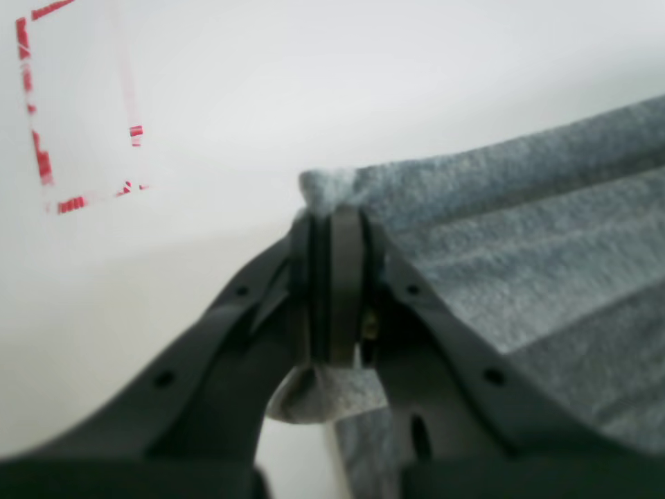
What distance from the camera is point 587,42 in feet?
0.640

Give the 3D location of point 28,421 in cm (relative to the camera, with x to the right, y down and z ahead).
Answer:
(-20.6, 11.7, 25.2)

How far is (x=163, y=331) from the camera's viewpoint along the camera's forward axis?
9.49 inches

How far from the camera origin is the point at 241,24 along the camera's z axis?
24.8cm

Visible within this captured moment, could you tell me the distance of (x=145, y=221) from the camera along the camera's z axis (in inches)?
10.04

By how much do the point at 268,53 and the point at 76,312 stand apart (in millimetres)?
216

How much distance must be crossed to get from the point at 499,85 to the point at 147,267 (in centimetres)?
24.0

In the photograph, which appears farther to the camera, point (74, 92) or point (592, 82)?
point (74, 92)

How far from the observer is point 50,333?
25.8 cm

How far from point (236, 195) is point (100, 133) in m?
0.121

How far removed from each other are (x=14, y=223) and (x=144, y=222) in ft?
0.370

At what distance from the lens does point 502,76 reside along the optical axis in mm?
204

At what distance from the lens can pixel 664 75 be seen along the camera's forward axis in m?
0.185

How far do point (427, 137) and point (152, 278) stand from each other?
0.638 ft

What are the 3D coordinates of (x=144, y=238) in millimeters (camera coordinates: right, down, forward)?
(-127, -8, 254)

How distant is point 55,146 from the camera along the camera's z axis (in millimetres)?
278

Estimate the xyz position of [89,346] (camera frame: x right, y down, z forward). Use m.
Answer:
(-0.163, 0.065, 0.250)

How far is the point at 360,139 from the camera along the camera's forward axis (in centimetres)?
22.1

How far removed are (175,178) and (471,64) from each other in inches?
7.69
